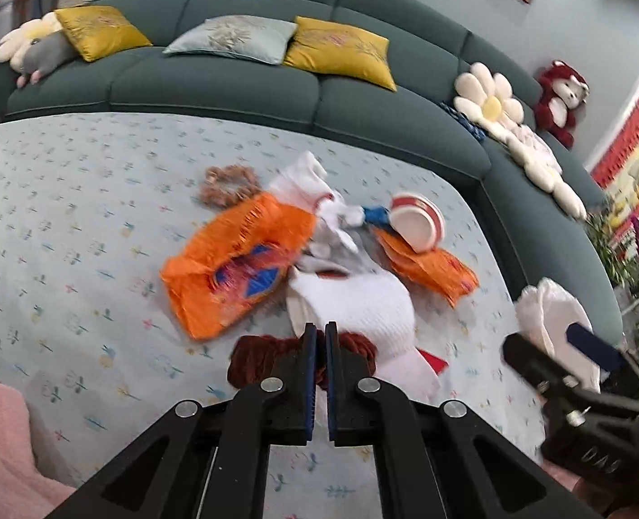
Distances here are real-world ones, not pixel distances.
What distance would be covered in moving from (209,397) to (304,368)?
14.0cm

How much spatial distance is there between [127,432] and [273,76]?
910mm

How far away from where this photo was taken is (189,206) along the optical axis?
0.284 m

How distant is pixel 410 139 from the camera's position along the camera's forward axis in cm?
82.0

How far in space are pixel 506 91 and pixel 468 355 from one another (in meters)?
1.618

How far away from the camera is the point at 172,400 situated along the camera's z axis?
0.555 feet

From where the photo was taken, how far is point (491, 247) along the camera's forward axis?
0.868 metres

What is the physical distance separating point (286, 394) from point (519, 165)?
1287mm

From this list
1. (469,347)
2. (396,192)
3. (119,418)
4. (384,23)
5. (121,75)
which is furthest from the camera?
(384,23)

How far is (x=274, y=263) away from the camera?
245mm

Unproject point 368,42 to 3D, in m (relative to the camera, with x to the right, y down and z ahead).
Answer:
(0.198, -0.888, 0.871)

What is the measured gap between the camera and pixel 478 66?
1041 mm

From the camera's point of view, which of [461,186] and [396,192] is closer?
[396,192]

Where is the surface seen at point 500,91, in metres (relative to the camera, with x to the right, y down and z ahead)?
(1.012, -0.941, 1.097)

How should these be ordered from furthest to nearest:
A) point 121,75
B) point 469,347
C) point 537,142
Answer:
1. point 537,142
2. point 121,75
3. point 469,347

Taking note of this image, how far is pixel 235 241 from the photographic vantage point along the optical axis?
0.242 metres

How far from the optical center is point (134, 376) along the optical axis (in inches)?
6.63

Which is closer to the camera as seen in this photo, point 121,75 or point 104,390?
point 104,390

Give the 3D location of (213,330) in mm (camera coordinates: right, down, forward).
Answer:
(-85, 57, 207)

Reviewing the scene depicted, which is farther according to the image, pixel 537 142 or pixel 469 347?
pixel 537 142

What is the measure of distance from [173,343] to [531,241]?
36.29 inches

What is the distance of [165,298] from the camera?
0.216 m

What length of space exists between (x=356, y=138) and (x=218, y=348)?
0.773 meters
